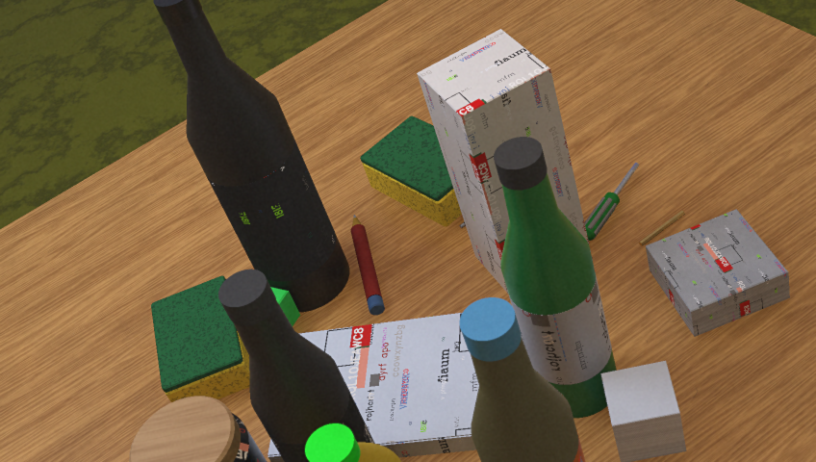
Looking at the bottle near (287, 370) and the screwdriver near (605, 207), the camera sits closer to the bottle.
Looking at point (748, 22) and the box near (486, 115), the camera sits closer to the box near (486, 115).
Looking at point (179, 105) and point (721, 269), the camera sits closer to point (721, 269).
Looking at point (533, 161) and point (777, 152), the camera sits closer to point (533, 161).
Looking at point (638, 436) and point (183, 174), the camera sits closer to point (638, 436).
